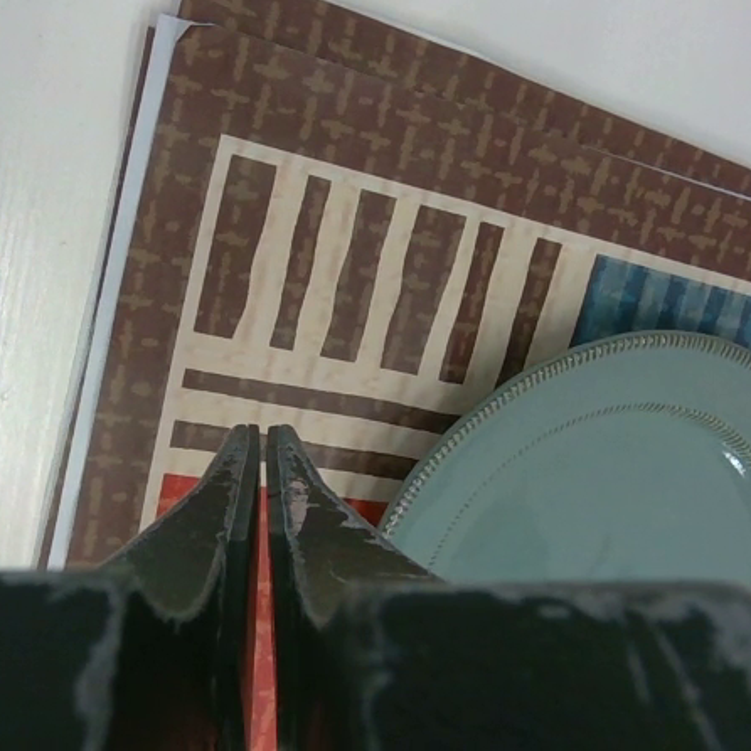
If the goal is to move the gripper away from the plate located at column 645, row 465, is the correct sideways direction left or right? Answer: left
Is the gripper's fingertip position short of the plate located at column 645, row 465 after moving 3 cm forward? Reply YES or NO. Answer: YES
